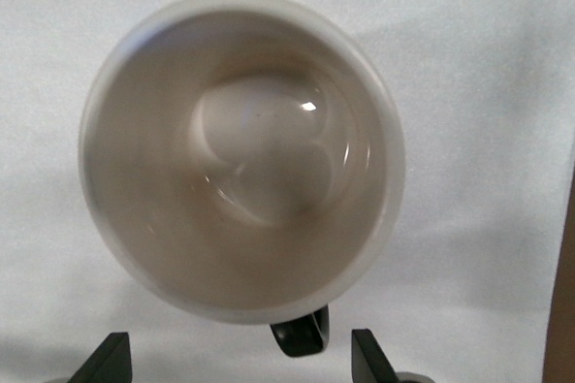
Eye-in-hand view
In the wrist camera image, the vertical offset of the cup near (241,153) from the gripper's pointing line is 8 cm up.
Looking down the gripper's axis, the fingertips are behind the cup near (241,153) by 3 cm.
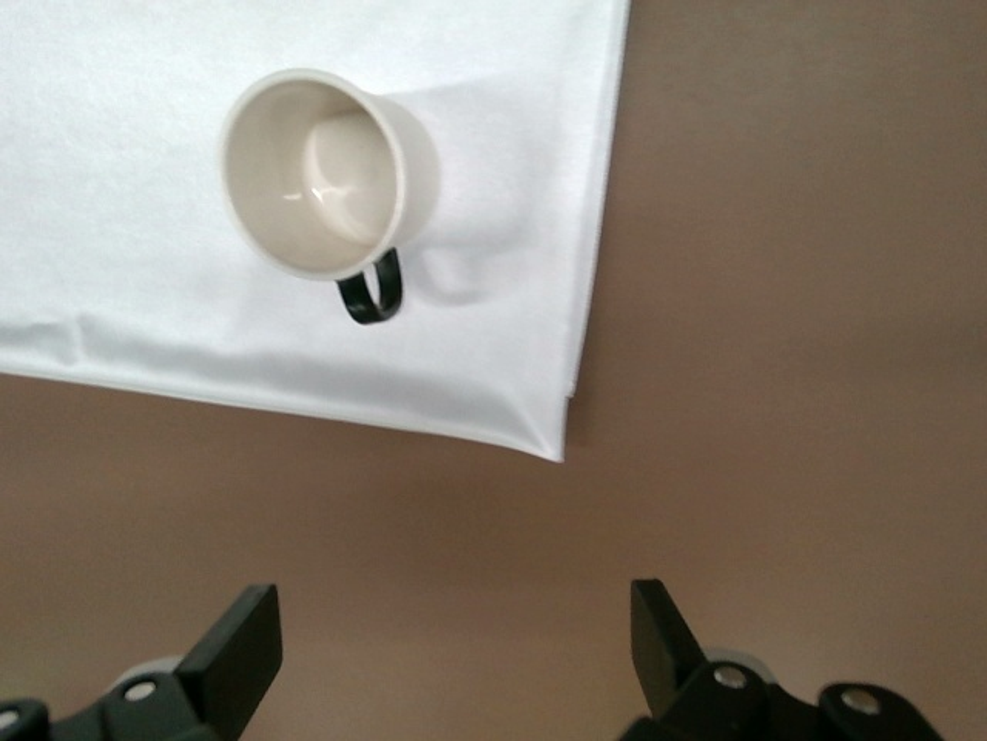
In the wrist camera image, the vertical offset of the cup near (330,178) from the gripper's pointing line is 15 cm up.
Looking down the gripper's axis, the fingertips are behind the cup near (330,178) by 22 cm.
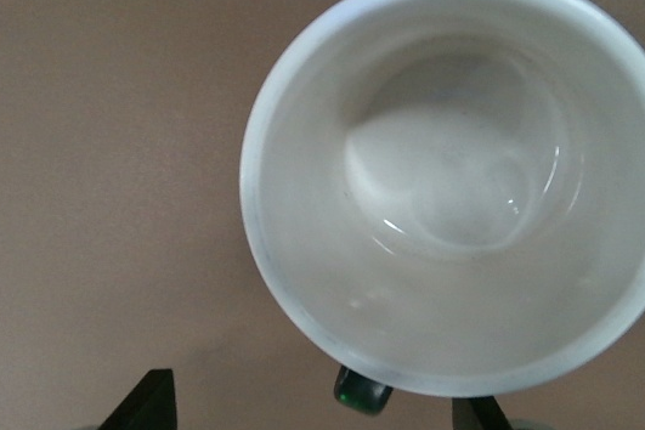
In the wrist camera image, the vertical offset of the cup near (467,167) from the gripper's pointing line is 7 cm up.
